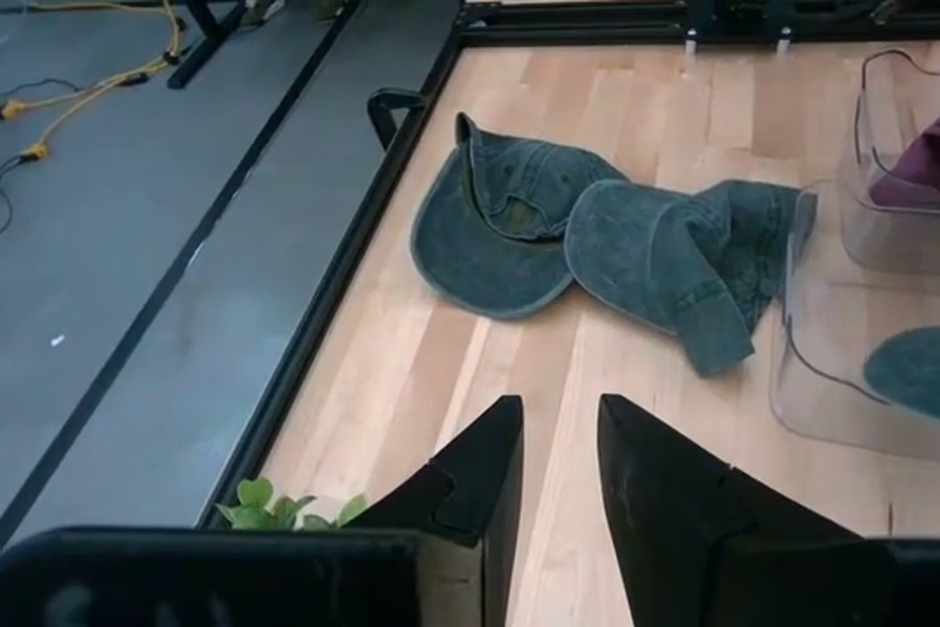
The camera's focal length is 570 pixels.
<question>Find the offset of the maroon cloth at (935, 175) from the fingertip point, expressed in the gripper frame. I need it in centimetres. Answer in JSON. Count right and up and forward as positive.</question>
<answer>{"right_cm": 29.1, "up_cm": 1.6, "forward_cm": 31.1}</answer>
